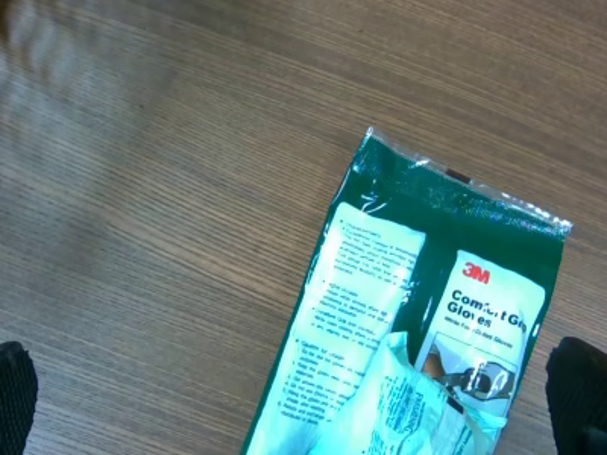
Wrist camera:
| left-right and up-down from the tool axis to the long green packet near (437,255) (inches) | right: 3.1, then down: 3.0 |
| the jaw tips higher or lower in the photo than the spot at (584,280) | lower |
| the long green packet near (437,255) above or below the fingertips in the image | above |
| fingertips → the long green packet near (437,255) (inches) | 7.6 |
